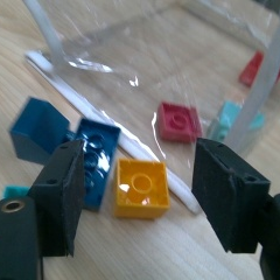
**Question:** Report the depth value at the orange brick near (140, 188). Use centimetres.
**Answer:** Looks like 16.1 cm.

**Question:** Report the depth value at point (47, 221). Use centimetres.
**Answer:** Looks like 6.9 cm.

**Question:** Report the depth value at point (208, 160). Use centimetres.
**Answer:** Looks like 8.9 cm.

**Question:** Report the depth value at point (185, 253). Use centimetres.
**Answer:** Looks like 16.0 cm.

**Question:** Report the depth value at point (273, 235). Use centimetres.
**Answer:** Looks like 6.8 cm.

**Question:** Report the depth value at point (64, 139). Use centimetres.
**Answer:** Looks like 17.5 cm.

